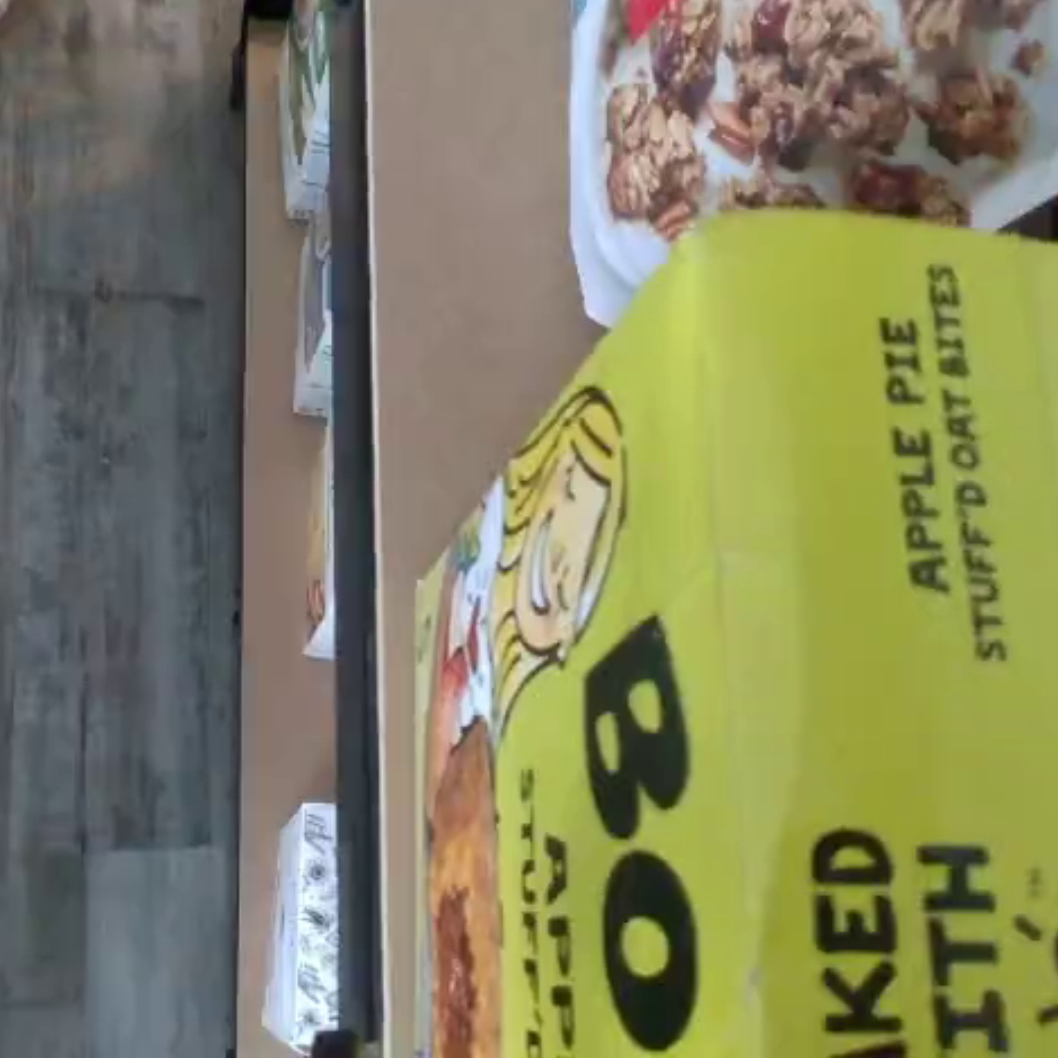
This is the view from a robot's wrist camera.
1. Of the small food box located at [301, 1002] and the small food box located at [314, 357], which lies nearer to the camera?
the small food box located at [301, 1002]
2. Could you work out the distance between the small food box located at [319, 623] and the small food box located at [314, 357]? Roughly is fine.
~0.18 m
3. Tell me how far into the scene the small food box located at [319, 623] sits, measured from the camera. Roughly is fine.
~0.86 m
